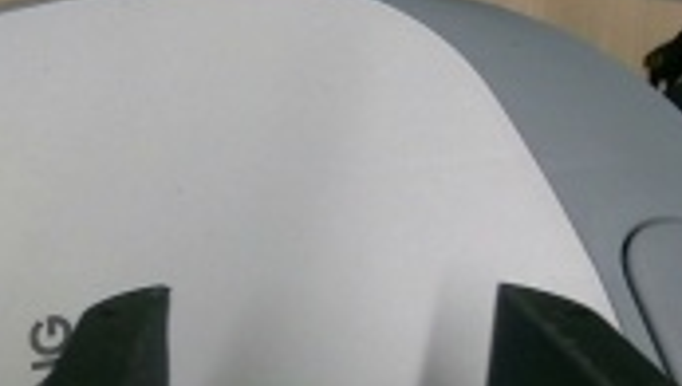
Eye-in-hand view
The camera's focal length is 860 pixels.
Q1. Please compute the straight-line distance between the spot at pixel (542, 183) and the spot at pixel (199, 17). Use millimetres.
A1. 68

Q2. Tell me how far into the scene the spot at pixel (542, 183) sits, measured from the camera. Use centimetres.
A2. 14.2

